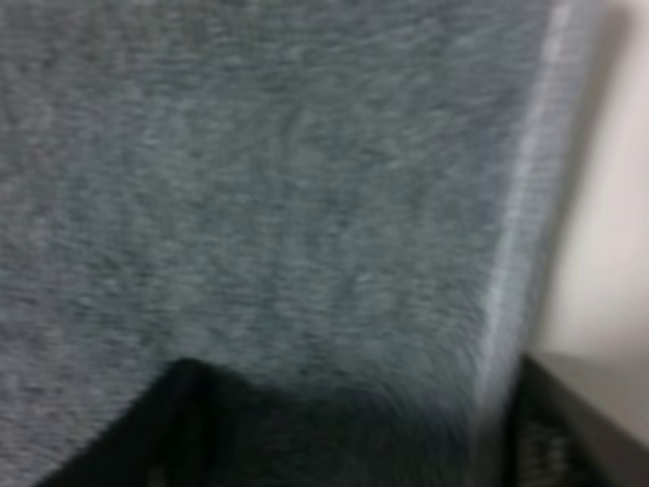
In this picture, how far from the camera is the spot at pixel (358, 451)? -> Around 0.112 m.
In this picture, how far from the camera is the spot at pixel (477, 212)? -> Around 0.097 m.
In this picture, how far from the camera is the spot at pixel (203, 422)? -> Around 0.107 m.
